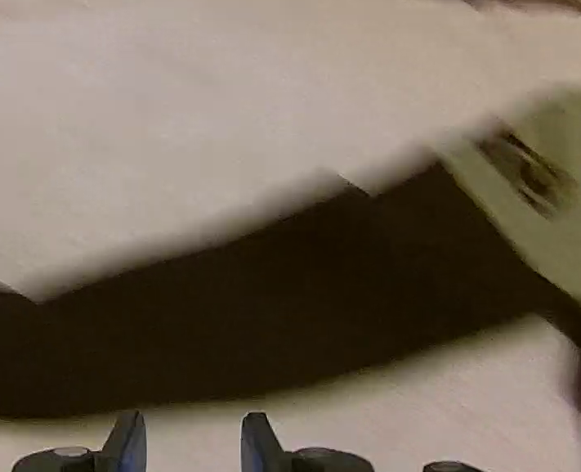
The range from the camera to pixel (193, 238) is 338 mm.
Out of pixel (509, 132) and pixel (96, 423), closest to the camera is pixel (96, 423).
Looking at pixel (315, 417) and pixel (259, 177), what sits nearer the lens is pixel (315, 417).
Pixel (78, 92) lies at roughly 400 mm from the camera.
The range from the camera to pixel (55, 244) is 325 mm.
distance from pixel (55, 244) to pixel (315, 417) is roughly 170 mm
